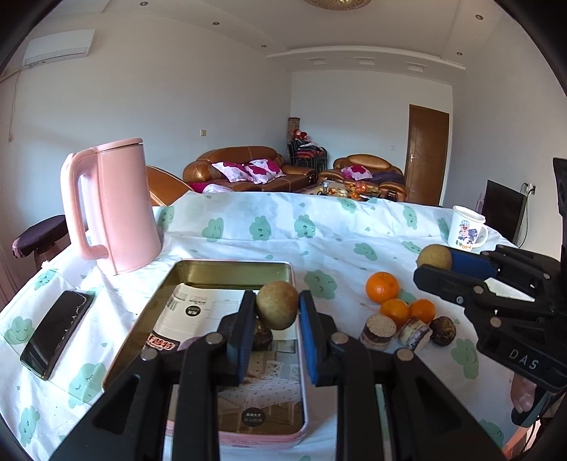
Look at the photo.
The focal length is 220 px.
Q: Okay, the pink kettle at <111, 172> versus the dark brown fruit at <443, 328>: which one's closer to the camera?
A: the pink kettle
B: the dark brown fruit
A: B
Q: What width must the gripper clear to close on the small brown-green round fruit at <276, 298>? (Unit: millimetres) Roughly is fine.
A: 21 mm
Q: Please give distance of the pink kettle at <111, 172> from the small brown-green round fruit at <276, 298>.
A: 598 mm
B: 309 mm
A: B
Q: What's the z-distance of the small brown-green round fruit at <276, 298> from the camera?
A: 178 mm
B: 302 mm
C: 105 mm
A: C
